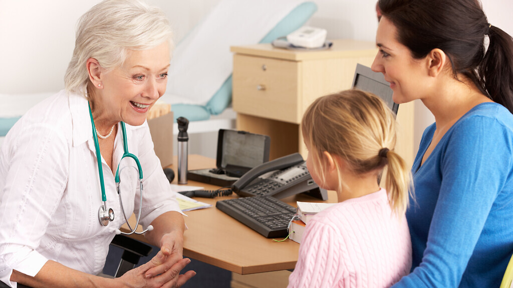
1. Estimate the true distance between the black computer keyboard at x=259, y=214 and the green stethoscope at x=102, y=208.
1.1 ft
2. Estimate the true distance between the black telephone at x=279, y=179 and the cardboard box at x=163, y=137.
1.4 ft
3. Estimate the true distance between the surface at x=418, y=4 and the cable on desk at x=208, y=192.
2.3 ft
